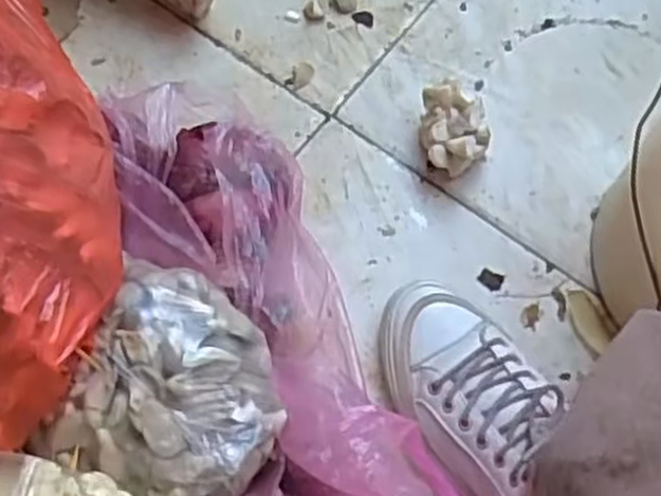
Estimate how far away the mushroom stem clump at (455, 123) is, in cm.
66.0
